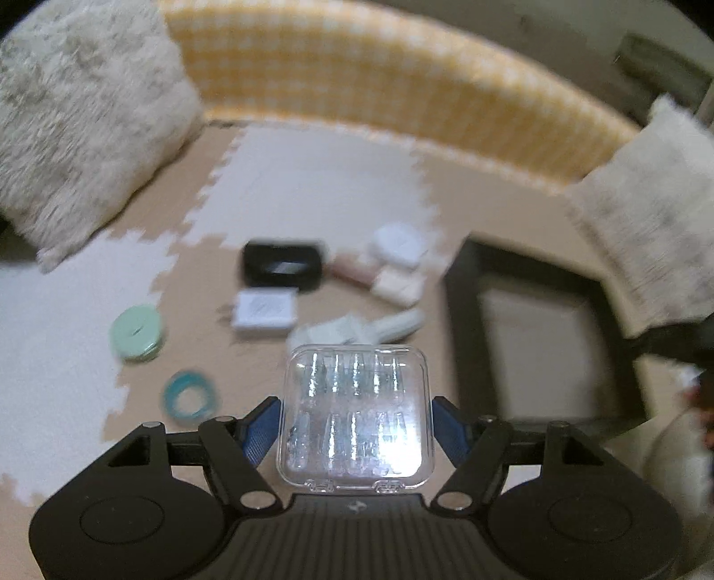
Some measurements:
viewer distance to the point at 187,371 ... 8.9 inches
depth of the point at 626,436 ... 11.0 inches
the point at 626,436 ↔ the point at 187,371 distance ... 18.1 inches
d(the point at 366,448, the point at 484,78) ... 20.1 inches
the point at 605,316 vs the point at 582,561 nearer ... The point at 582,561
